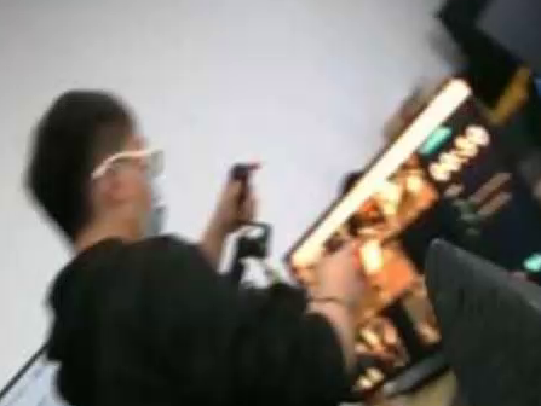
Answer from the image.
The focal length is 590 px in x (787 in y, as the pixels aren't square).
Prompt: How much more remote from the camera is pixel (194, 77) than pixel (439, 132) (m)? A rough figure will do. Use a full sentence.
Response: The additional distance from the camera to pixel (194, 77), beyond pixel (439, 132), is 2.8 metres.

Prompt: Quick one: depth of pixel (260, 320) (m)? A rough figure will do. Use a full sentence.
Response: From the viewpoint of this photo, pixel (260, 320) is 0.9 metres away.

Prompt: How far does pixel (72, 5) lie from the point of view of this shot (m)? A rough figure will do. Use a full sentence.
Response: Pixel (72, 5) has a depth from the camera of 3.9 metres.

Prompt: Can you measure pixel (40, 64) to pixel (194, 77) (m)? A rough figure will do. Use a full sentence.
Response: The Euclidean distance from pixel (40, 64) to pixel (194, 77) measures 1.1 metres.

